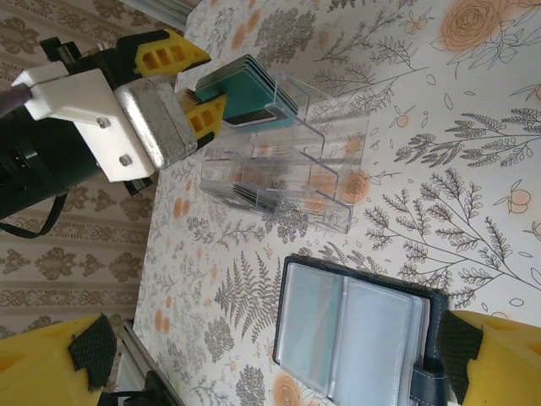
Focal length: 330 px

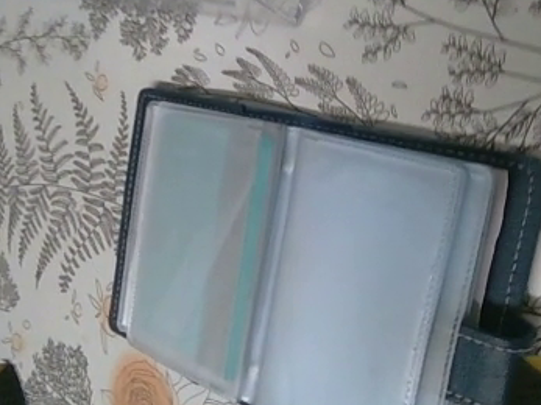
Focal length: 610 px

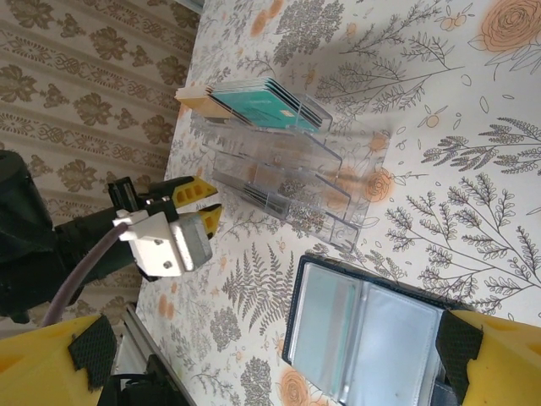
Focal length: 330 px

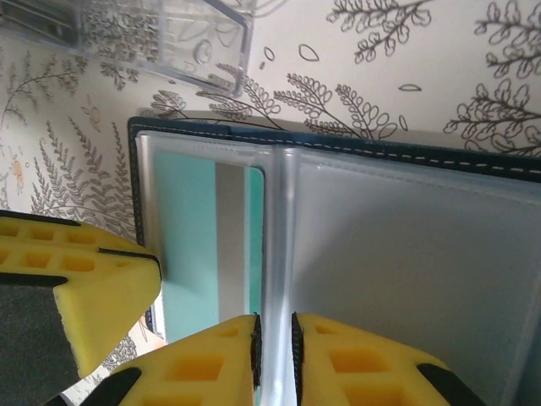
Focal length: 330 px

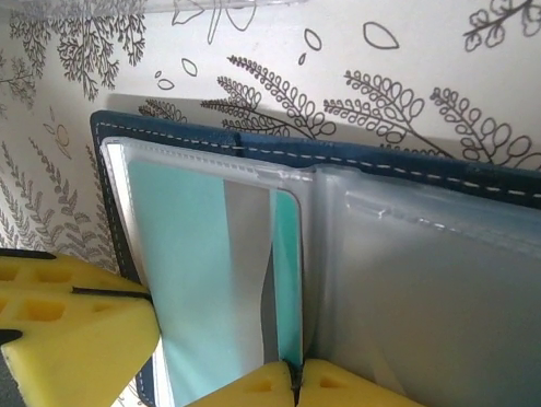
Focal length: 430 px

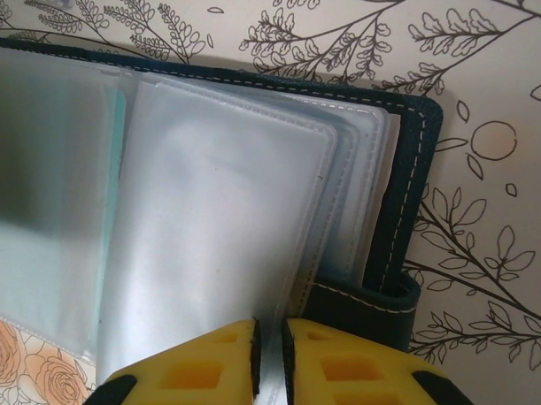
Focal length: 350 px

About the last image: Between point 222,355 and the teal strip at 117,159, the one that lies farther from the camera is the teal strip at 117,159.
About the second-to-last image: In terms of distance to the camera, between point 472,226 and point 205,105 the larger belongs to point 205,105.
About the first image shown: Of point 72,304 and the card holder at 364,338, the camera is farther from point 72,304.
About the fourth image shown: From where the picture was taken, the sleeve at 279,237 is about 4.1 inches away.
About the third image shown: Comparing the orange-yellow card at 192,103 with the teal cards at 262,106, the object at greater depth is the orange-yellow card.
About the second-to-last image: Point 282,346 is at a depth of 3.5 inches.
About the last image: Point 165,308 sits 3.9 inches from the camera.
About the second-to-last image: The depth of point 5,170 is 7.5 inches.
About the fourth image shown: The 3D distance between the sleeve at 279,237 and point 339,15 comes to 2.5 inches.
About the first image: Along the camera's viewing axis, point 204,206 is 20.0 inches out.
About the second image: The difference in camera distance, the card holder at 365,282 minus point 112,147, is -3.4 inches.
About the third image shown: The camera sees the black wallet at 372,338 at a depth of 9.5 inches.
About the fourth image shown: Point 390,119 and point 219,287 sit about 3.3 inches from each other.
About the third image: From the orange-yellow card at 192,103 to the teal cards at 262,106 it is 4.5 inches.
